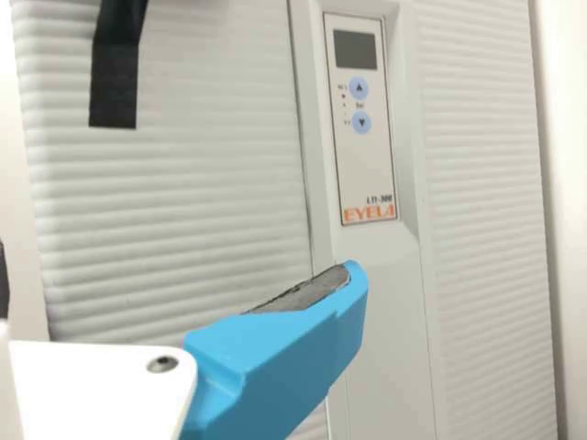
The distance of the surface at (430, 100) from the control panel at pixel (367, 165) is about 4.8 centimeters.
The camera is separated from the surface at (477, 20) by 21.2 centimeters.
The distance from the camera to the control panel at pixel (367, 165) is 19.3 centimeters.
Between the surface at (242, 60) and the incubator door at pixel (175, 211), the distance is 6.7 centimeters.
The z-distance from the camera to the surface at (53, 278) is 14.2 centimeters.
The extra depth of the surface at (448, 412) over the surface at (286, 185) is 3.3 centimeters.
